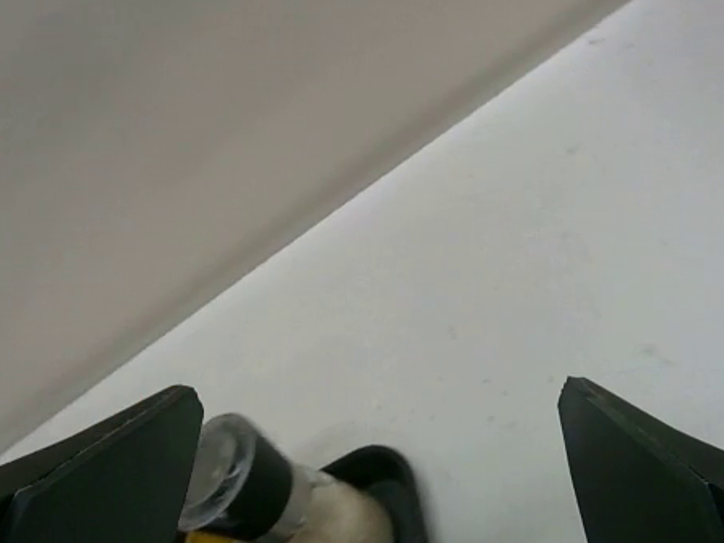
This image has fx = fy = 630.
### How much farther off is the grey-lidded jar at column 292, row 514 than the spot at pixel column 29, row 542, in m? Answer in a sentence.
My estimate is 0.244 m.

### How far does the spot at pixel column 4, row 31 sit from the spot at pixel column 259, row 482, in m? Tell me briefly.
roughly 0.457 m

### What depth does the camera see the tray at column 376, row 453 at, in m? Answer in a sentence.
Its depth is about 0.401 m.

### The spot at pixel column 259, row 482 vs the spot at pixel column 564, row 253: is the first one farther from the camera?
No.

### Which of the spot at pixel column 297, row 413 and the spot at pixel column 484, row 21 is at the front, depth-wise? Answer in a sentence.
The spot at pixel column 297, row 413 sits closer.

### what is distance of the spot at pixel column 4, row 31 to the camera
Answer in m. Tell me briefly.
Estimated at 0.548 m.

